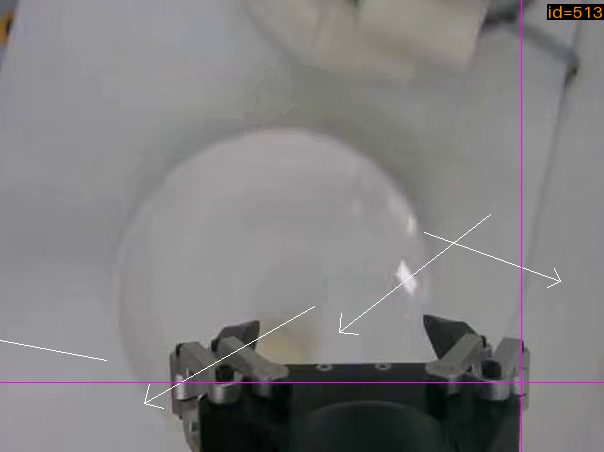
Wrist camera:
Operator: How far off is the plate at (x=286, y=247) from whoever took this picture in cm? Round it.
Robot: 41
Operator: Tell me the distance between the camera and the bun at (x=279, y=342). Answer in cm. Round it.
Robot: 41
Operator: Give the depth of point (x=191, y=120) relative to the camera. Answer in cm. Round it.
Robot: 39
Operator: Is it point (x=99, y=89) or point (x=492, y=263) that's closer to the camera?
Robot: point (x=99, y=89)
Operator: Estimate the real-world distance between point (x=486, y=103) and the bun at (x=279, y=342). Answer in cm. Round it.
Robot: 37
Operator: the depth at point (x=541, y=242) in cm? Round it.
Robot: 49
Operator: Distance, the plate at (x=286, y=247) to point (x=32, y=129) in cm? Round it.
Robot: 24
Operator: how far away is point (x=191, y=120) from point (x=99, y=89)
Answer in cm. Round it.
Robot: 8
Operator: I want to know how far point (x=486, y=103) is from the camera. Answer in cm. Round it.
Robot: 48
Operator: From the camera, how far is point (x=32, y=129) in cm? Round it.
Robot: 35
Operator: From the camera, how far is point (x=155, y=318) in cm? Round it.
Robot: 38
